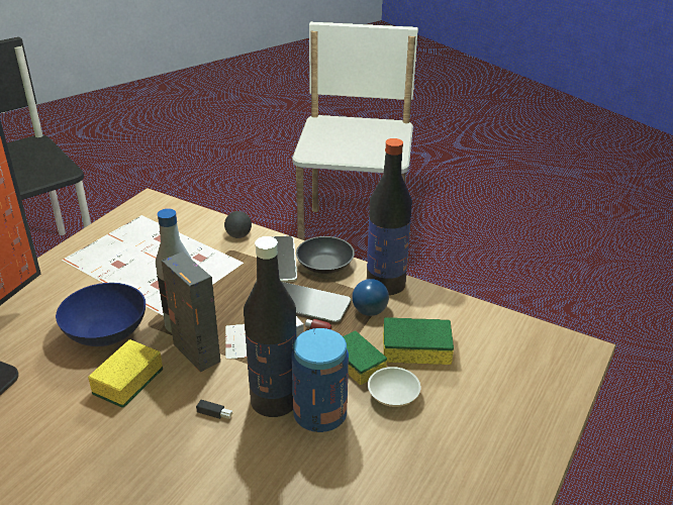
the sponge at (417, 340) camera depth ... 126 cm
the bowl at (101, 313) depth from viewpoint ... 136 cm
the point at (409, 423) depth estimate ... 116 cm
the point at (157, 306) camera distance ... 139 cm
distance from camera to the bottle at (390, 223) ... 133 cm
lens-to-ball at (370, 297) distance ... 133 cm
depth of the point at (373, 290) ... 133 cm
